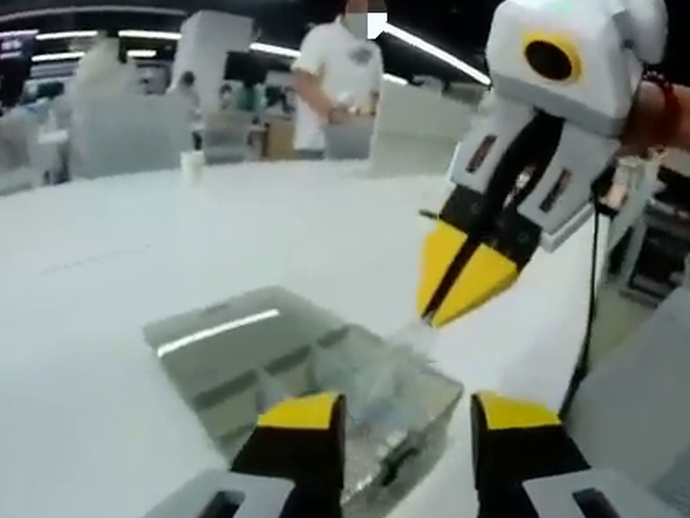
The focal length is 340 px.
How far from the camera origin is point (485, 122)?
16.2 cm

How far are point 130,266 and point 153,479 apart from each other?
342 mm

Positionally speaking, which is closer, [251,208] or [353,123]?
[251,208]

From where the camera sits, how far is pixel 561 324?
0.410 metres

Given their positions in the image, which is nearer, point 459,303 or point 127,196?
point 459,303

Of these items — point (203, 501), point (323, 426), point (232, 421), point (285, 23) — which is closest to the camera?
point (203, 501)

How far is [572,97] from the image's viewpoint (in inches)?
4.58

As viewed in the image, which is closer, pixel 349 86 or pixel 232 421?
pixel 232 421

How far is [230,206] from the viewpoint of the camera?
28.47 inches

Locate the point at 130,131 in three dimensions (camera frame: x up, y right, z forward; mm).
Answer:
(442, -806, 1017)

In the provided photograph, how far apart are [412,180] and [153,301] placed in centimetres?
111.6

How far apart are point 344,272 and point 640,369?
39.7 centimetres

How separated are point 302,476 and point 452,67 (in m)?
5.853

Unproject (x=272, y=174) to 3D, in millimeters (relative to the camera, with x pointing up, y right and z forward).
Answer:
(273, -241, 1087)

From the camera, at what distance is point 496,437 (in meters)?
0.077

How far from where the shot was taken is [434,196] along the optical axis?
106.2 centimetres

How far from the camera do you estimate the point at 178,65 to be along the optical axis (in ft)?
13.292

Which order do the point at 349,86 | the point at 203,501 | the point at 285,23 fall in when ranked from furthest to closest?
the point at 285,23, the point at 349,86, the point at 203,501

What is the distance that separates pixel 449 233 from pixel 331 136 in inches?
60.47

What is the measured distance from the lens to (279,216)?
702 mm

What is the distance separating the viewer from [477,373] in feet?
1.047

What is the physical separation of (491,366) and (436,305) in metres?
0.218

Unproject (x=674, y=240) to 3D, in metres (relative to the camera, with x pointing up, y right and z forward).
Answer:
(0.137, 2.831, 1.956)
